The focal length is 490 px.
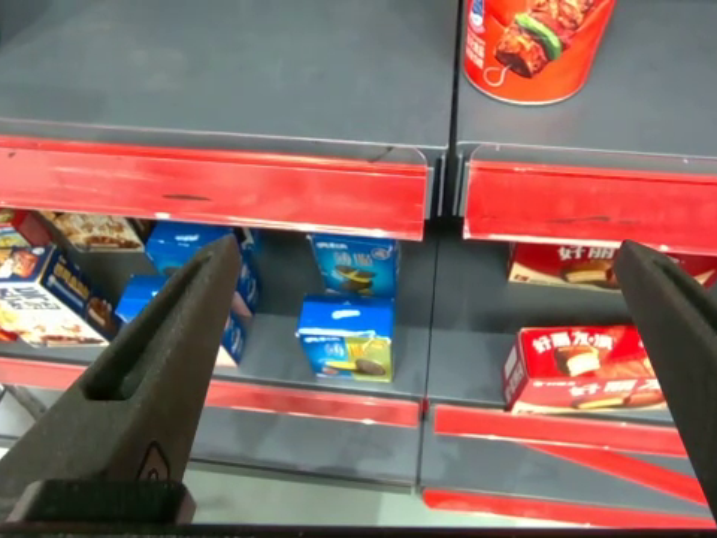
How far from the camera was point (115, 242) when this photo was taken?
730 millimetres

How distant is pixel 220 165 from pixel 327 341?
31.2 cm

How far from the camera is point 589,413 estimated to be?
1.875ft

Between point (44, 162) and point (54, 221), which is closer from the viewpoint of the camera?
point (44, 162)

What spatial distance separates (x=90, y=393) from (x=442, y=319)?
60.3 centimetres

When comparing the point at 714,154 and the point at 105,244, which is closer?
the point at 714,154

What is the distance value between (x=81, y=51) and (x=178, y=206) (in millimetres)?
121

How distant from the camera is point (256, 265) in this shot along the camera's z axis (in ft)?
2.289

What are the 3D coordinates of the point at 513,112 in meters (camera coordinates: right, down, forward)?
(0.084, -0.085, 0.259)

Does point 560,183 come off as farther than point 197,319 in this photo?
Yes

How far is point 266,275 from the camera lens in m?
0.706

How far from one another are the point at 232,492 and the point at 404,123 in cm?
104.9

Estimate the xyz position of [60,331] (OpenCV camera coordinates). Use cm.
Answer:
(-37.1, 7.8, 63.7)

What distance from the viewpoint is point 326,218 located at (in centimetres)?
27.3

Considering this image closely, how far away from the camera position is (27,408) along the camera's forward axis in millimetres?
1052

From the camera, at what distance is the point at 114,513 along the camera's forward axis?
0.210 ft

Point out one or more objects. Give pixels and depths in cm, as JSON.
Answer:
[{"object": "red edge strip", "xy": [177, 171], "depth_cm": 26.3}]

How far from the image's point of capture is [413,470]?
980mm
